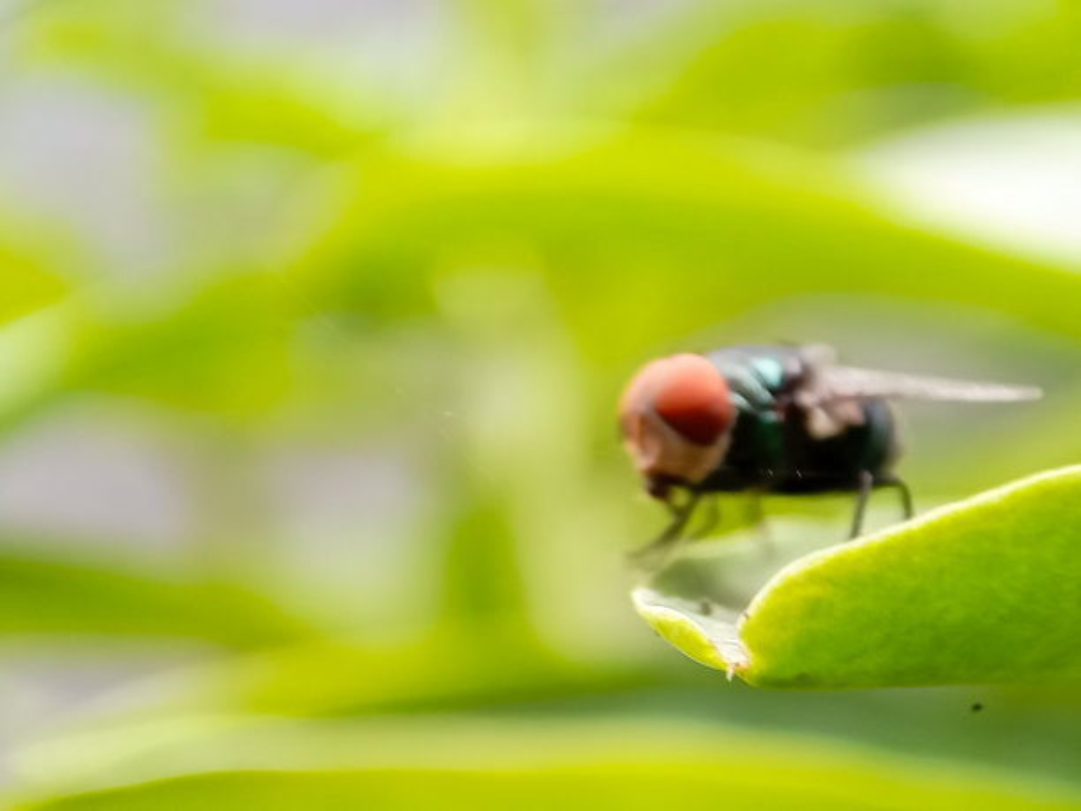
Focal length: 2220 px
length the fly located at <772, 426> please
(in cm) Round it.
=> 1
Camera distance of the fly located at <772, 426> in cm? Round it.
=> 6
